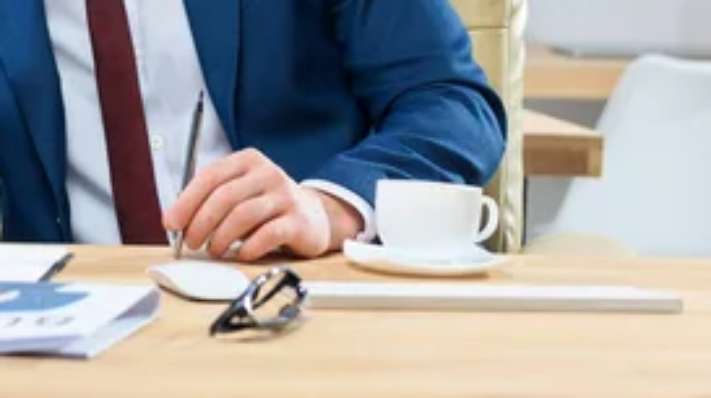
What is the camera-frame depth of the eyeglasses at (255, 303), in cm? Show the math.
Opposite edges: (213, 336), (283, 266)
Real size parallel to the image plane ≈ 7.7 cm
Size in the image = √((283 - 213)² + (336 - 266)²) = 99 px
Focal length ≈ 3670 px
Depth = focal length · real size / size in the image = 3670 · 7.7 / 99 = 285.4 cm
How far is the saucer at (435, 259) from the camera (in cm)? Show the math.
Opposite edges: (343, 256), (504, 263)
Real size parallel to the image plane ≈ 15.2 cm
Size in the image = √((504 - 343)² + (263 - 256)²) = 161 px
Depth = focal length · real size / size in the image = 3670 · 15.2 / 161 = 346.5 cm
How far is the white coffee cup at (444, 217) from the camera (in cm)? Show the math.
Opposite edges: (374, 213), (498, 222)
Real size parallel to the image plane ≈ 11.8 cm
Size in the image = √((498 - 374)² + (222 - 213)²) = 124 px
Depth = focal length · real size / size in the image = 3670 · 11.8 / 124 = 349.2 cm
